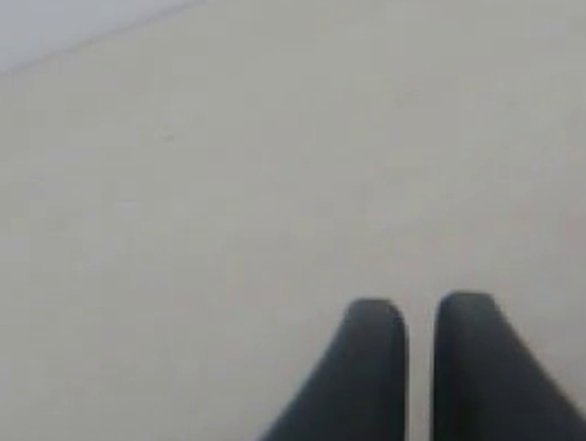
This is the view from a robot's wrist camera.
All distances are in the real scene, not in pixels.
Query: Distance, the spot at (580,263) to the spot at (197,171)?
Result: 23.1 cm
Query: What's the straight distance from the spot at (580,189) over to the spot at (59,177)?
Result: 31.5 cm
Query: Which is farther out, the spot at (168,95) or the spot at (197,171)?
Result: The spot at (168,95)
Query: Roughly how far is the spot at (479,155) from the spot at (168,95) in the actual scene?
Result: 24.2 cm
